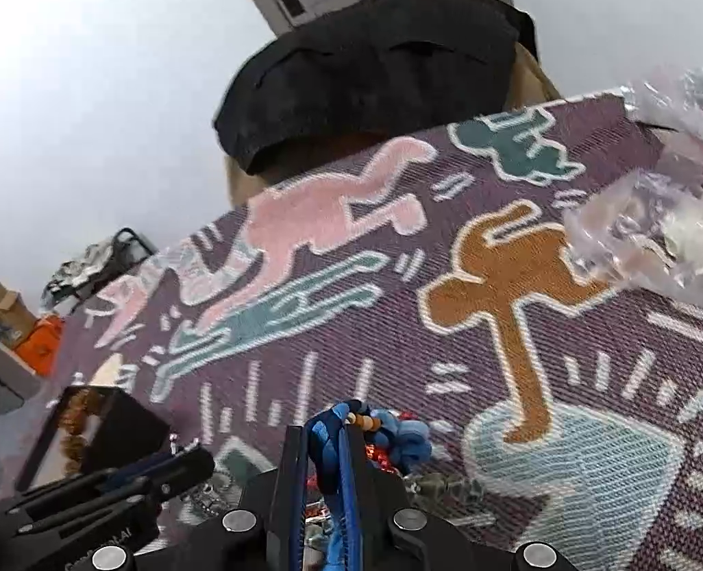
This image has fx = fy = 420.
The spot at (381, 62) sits 53 cm from the camera.
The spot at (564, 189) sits 31 cm from the camera.
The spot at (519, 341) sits 23 cm from the camera.
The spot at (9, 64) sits 118 cm from the camera.
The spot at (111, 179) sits 164 cm from the camera.
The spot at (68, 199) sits 166 cm from the camera.
